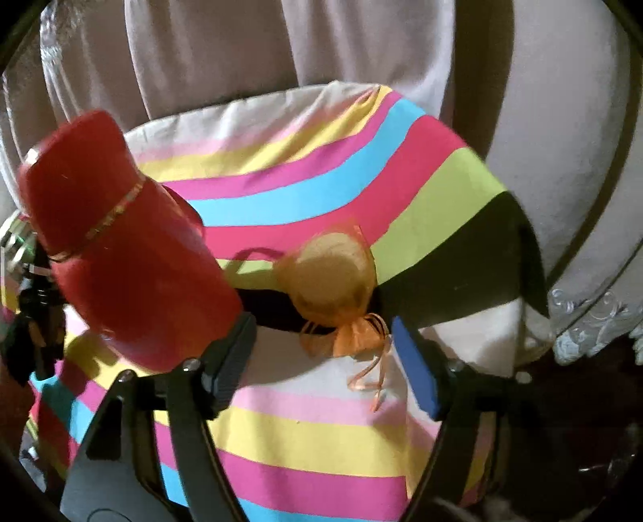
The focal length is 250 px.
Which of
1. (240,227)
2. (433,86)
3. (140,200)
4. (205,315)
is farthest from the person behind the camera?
(240,227)

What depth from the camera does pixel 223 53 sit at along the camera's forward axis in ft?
0.845

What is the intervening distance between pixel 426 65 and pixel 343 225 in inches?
9.19

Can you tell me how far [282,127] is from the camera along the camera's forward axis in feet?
1.123

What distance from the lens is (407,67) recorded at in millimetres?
236

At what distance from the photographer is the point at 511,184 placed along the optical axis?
0.833ft

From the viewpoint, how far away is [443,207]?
139 mm

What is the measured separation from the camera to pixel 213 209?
368 mm

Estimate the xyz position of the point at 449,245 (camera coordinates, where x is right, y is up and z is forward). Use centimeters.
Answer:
(7.2, 0.5, 13.1)

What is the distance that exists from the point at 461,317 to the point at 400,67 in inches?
11.90

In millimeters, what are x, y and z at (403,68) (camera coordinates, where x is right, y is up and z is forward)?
(101, 238, 239)

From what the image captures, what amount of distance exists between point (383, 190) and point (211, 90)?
328 mm

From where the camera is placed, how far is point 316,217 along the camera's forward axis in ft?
1.032

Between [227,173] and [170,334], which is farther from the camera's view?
[227,173]

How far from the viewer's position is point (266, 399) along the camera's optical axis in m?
0.177

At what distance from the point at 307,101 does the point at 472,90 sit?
0.783 ft

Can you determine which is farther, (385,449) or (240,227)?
(240,227)

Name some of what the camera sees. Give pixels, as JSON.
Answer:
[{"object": "orange pouch", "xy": [331, 281]}]
